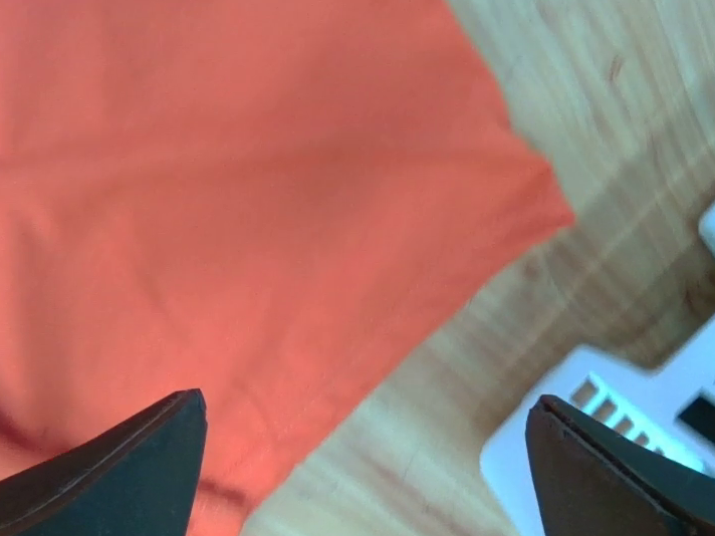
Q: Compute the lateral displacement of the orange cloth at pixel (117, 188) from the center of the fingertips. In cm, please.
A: 8.0 cm left, roughly.
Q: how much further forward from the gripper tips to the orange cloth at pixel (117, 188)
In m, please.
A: 0.086 m along the approach axis.
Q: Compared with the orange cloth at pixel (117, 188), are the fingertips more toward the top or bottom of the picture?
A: The fingertips are nearer the bottom of the picture than the orange cloth at pixel (117, 188).
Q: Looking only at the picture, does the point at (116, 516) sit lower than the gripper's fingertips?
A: Yes.
